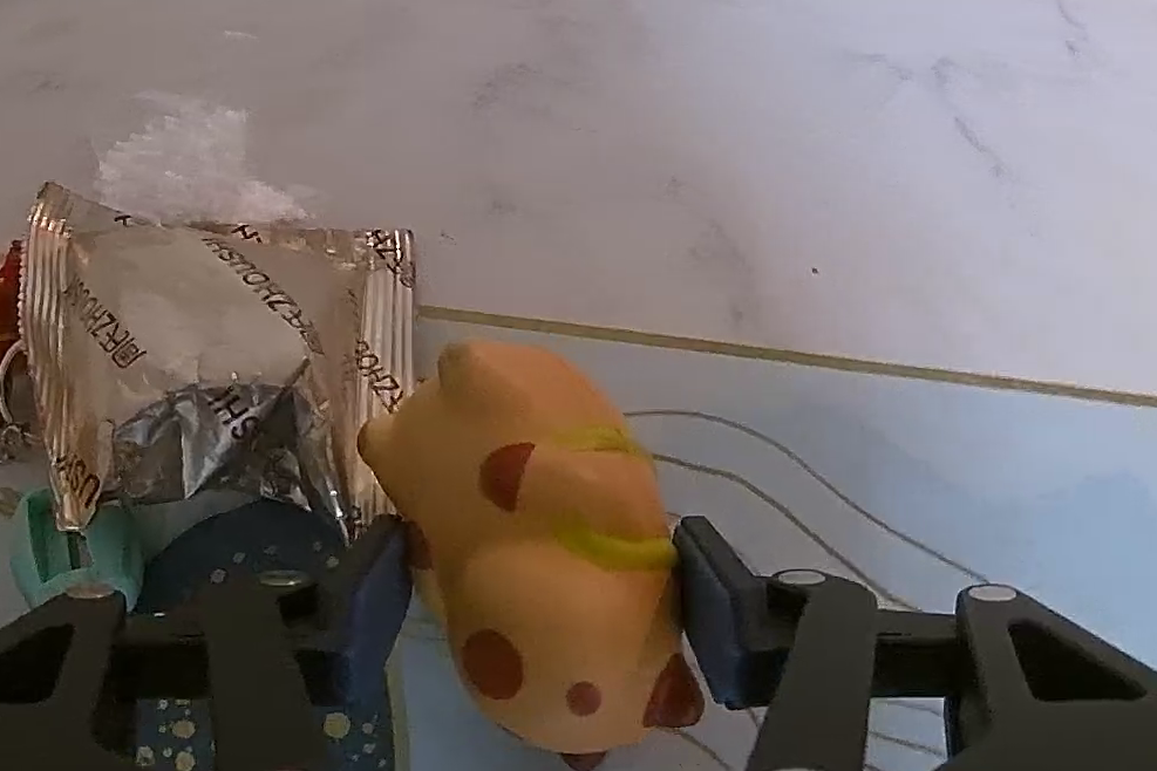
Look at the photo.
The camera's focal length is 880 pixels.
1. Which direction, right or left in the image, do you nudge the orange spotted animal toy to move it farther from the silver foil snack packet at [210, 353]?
Right
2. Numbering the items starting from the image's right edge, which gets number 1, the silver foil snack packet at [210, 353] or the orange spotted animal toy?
The orange spotted animal toy
